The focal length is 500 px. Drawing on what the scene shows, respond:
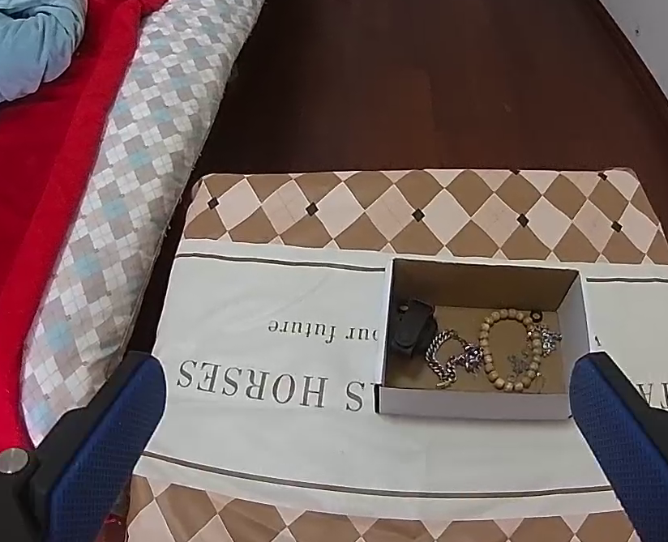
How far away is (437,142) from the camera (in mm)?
1252

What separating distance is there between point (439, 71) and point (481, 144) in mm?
348

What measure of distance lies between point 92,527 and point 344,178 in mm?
532

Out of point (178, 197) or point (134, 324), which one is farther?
point (178, 197)

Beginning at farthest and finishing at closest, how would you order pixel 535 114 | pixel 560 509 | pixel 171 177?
pixel 535 114 > pixel 171 177 > pixel 560 509

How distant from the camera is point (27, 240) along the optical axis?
496 millimetres

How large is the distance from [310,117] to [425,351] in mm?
1025

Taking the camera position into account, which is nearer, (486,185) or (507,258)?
(507,258)

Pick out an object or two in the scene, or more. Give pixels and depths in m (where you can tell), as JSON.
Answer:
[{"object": "tangled silver chain", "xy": [451, 356]}, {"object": "brown floor", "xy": [604, 120], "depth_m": 1.272}]

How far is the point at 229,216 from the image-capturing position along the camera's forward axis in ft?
1.847

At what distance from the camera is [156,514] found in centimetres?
38.1

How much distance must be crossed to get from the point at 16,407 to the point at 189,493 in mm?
202

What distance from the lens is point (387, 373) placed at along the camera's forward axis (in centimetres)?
44.5

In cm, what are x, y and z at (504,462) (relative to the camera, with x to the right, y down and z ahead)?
(14.3, 16.9, 39.0)

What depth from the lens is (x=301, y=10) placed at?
170.5cm

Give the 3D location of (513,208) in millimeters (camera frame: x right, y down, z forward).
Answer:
(205, -69, 541)

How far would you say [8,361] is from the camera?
1.368 ft

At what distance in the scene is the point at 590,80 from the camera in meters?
1.382
